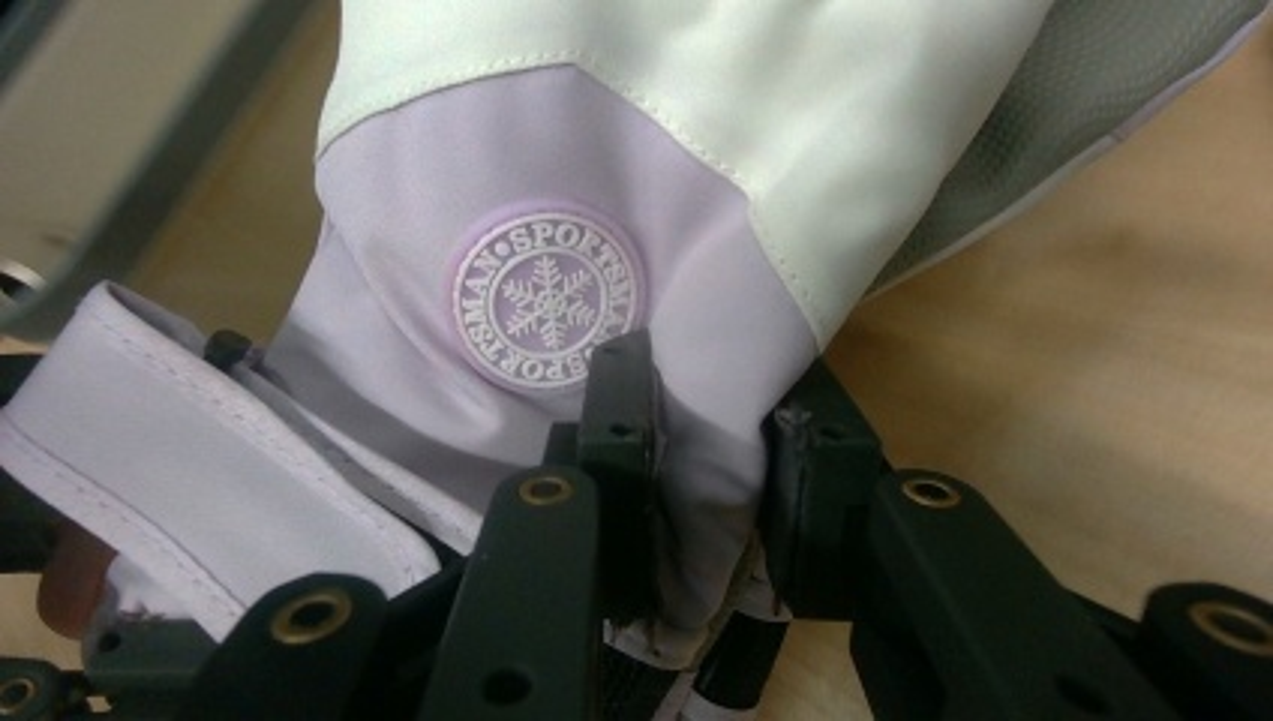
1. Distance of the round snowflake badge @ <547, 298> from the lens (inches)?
3.6 in
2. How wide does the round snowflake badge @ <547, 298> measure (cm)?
2.6 cm
